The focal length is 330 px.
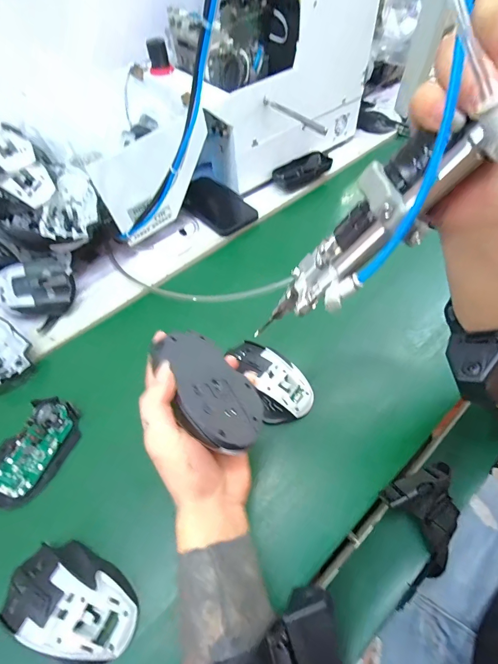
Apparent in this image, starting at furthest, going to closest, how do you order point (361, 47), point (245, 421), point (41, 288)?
point (361, 47) → point (41, 288) → point (245, 421)

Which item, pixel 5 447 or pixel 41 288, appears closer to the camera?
pixel 5 447

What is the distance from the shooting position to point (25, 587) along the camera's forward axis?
0.889ft

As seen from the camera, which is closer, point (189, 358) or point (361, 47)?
point (189, 358)

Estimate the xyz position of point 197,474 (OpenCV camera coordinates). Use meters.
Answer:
(-0.035, 0.099, 0.224)

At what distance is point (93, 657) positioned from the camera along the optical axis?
247 millimetres

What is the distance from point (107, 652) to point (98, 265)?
18.51 inches

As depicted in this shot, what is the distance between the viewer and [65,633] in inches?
9.78

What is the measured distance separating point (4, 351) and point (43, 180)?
220 millimetres

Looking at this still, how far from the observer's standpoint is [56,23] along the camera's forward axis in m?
0.504

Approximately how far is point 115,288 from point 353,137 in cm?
57.4

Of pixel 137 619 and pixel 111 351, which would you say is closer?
pixel 137 619

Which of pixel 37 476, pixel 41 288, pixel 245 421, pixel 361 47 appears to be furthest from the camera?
pixel 361 47

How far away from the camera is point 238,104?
49.4 cm

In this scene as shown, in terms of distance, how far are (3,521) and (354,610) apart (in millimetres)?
343

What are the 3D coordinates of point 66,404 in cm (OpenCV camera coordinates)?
(-21.2, 8.7, 38.9)

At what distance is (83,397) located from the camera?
40.9 centimetres

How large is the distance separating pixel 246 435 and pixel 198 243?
370mm

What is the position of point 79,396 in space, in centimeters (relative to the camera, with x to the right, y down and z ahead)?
(-20.7, 8.2, 41.0)

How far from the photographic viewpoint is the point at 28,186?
438 millimetres

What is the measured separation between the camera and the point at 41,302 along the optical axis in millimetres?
447

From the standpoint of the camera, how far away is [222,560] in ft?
0.730

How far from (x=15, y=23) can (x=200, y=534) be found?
2.206 feet
